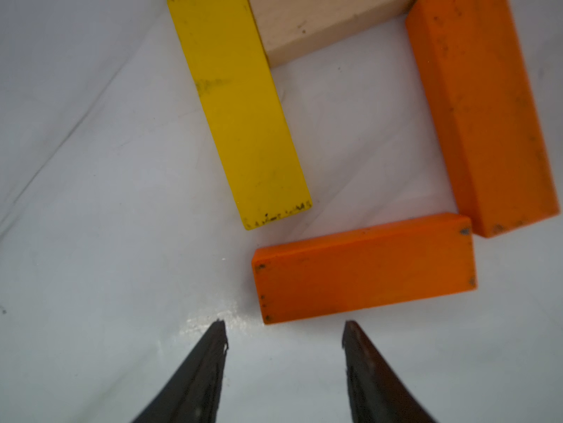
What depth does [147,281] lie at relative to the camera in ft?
0.391

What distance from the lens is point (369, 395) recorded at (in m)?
0.074

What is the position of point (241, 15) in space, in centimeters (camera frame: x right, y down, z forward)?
(-1.5, -7.0, 8.8)

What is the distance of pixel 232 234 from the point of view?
11.4cm

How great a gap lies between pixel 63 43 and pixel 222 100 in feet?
0.272

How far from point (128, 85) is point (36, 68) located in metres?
0.044

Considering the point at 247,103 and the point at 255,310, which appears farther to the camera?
the point at 255,310

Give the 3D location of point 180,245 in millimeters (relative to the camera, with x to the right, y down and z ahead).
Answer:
(-49, 15, 116)

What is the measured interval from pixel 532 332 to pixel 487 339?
0.020 meters

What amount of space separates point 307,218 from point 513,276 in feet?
0.325

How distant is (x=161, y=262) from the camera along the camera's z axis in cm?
11.7

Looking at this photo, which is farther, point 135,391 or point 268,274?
point 135,391

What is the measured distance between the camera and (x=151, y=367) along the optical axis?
4.97 inches

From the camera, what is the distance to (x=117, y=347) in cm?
12.5

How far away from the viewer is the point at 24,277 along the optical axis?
0.122 metres

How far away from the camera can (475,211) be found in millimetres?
96

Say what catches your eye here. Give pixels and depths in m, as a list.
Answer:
- orange bottom plank [364,267]: 0.100 m
